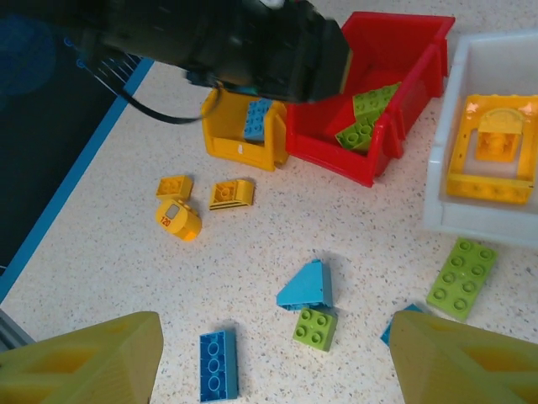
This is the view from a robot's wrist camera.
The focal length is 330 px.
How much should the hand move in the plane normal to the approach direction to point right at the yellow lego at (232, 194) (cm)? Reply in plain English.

Shift 5.2 centimeters left and 10.3 centimeters down.

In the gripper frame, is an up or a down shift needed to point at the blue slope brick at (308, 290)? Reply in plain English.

Move down.

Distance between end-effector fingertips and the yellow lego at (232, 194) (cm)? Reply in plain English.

34.1 centimeters from the fingertips.

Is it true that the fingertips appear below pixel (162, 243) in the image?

Yes.

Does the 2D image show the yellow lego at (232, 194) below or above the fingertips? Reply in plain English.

The yellow lego at (232, 194) appears above the fingertips in the 2D image.

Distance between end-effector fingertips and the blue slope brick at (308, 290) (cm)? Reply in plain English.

22.6 centimeters from the fingertips.

